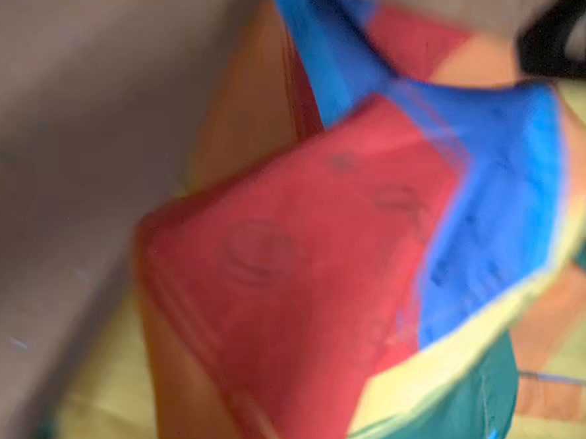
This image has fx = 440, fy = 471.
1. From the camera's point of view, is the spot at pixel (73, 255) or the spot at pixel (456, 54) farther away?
The spot at pixel (456, 54).
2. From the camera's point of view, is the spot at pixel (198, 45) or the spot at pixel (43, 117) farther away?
The spot at pixel (198, 45).
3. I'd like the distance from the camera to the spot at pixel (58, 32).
25.1 cm.
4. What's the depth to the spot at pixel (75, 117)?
24.3 cm.
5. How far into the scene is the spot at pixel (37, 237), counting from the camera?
22.3 cm.
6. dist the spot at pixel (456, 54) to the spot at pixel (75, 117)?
23.4 cm.
